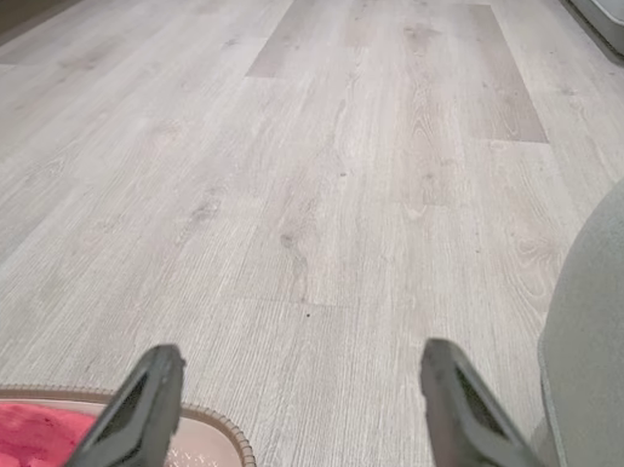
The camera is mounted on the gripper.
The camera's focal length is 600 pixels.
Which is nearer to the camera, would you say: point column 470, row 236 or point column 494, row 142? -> point column 470, row 236
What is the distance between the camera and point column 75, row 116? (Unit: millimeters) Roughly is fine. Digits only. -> 1448
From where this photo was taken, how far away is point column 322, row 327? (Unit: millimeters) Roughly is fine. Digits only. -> 825
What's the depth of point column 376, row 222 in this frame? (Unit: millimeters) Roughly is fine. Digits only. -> 1061
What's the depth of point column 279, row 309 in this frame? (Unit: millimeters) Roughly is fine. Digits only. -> 857
